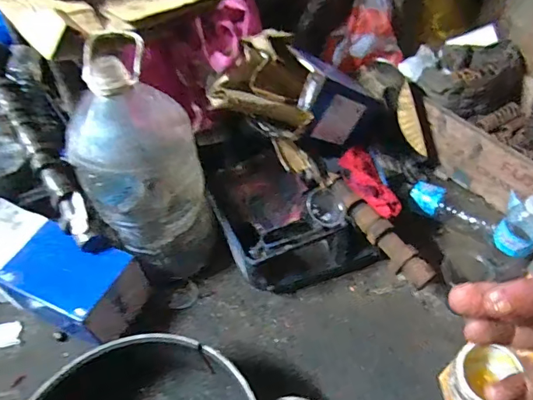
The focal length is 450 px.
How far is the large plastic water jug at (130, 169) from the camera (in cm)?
68.9
